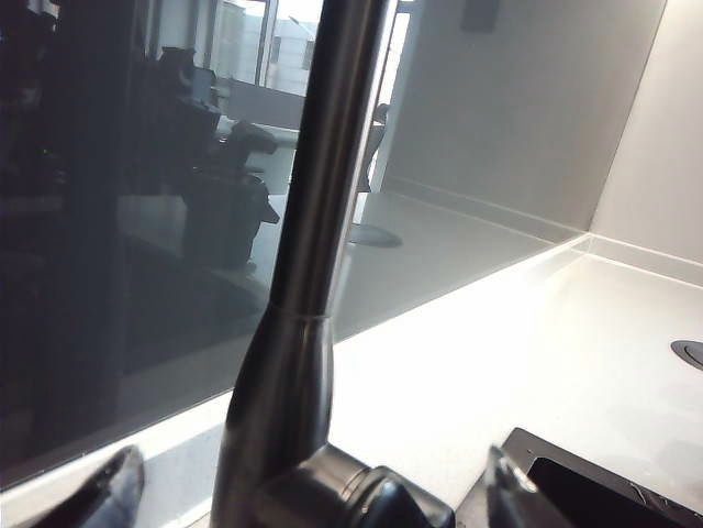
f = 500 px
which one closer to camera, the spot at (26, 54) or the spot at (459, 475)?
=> the spot at (26, 54)
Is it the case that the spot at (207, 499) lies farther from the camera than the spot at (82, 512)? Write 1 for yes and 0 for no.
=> 1
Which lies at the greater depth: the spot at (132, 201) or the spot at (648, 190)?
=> the spot at (648, 190)
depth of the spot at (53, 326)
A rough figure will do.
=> 0.19 m
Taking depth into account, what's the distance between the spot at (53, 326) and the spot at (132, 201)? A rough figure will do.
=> 0.06 m
